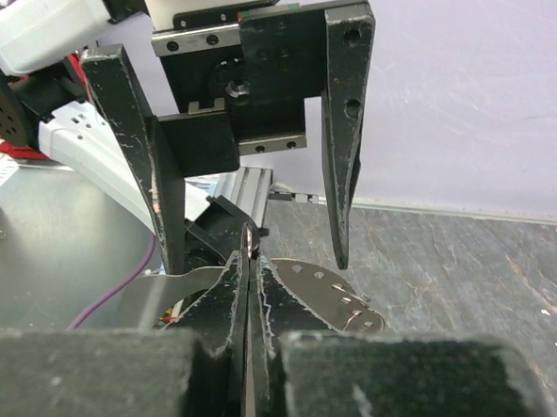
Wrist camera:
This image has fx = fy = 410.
<question>How far does the point at (x=385, y=47) lie from the point of view of this shot?</question>
<answer>0.607m</answer>
<question>Give the 3D distance separating the point at (x=303, y=410) and the point at (x=385, y=47).</question>
<answer>0.648m</answer>
<question>What is the distance between the camera and the point at (x=553, y=388)?</question>
<answer>0.460m</answer>
